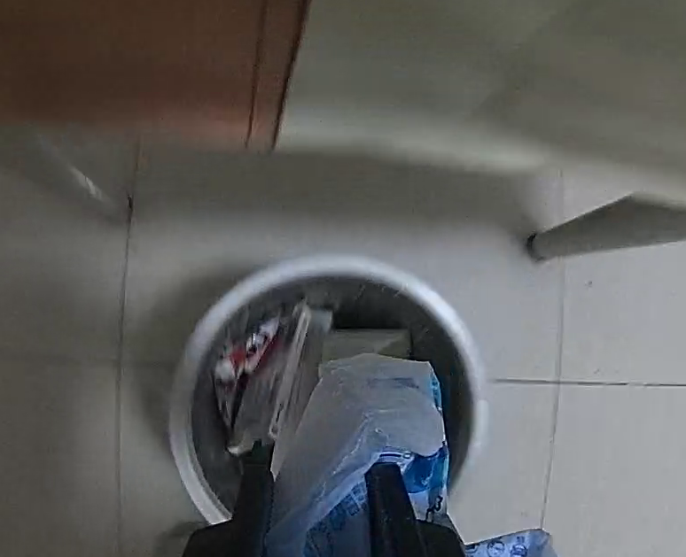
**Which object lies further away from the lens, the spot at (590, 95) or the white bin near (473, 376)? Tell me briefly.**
The white bin near (473, 376) lies farther out.

